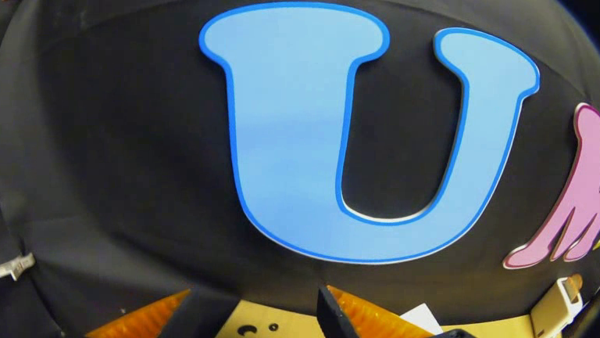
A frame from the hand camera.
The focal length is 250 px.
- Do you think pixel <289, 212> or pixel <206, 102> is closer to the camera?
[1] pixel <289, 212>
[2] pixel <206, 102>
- 2
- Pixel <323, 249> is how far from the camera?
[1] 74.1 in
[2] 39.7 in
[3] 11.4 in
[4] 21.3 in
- 3
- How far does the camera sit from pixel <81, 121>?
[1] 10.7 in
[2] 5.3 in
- 1
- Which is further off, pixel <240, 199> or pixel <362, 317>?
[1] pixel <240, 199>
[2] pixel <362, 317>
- 1
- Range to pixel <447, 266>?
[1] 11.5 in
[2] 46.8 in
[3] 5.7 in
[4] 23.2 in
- 1
